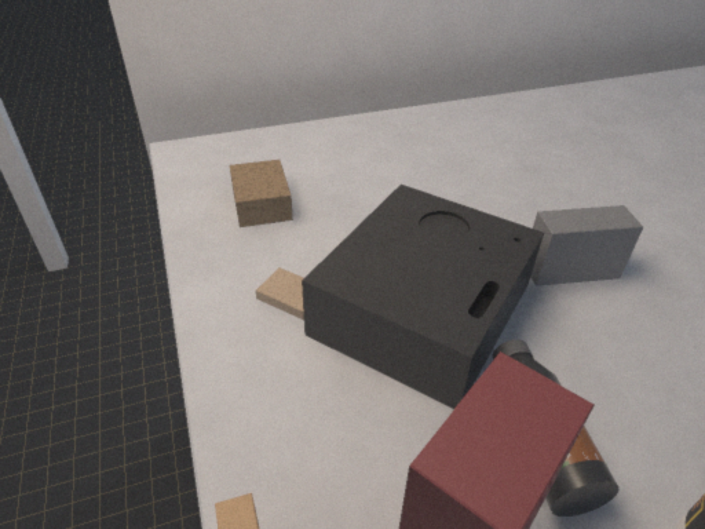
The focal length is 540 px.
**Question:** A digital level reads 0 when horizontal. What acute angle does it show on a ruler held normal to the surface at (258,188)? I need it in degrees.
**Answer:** roughly 90 deg

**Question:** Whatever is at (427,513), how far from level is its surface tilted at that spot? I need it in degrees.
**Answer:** roughly 90 deg

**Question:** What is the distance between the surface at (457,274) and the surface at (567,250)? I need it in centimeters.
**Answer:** roughly 13.4 cm

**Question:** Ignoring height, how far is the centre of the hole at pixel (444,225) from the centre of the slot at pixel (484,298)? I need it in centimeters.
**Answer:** roughly 9.8 cm

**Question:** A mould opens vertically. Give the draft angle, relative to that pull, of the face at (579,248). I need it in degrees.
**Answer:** roughly 0 deg

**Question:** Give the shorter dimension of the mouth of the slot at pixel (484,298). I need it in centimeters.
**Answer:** roughly 1.2 cm

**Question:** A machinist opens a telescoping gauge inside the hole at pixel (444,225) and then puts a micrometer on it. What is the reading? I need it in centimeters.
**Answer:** roughly 4.7 cm

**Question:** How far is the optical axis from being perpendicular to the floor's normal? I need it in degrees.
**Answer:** roughly 41 deg

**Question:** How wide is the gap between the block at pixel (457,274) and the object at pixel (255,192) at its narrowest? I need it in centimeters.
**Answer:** roughly 11.2 cm

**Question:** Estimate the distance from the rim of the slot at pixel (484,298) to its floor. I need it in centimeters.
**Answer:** roughly 1.8 cm

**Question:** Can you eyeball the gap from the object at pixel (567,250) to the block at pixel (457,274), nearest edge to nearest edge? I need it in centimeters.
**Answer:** roughly 0.7 cm

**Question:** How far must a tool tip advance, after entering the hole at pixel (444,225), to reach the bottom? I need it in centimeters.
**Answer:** roughly 0.4 cm

